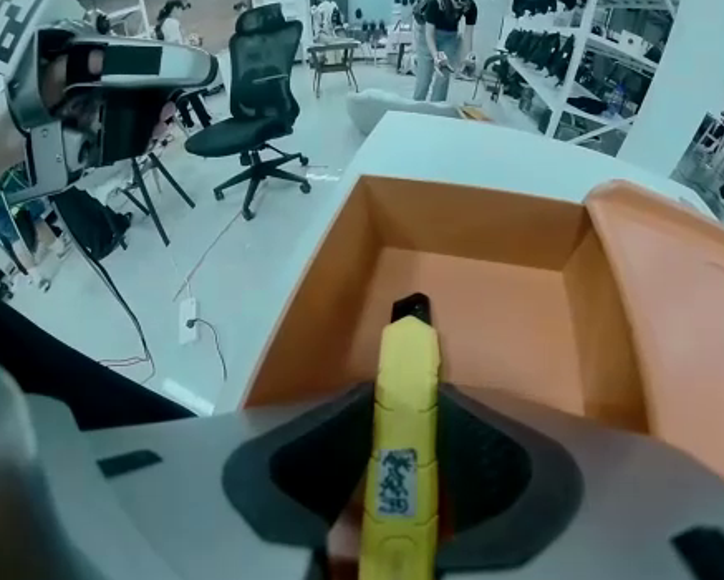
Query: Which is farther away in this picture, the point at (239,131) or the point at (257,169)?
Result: The point at (257,169)
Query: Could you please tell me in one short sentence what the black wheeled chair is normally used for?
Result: It is normally used for sitting at a desk.
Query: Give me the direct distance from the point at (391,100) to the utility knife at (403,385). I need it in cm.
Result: 210 cm
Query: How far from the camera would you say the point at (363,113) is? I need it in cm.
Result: 177 cm
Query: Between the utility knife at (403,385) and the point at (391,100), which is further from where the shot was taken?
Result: The point at (391,100)
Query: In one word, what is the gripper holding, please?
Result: Knife
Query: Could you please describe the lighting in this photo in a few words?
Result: Bright, with a cool bluish tint
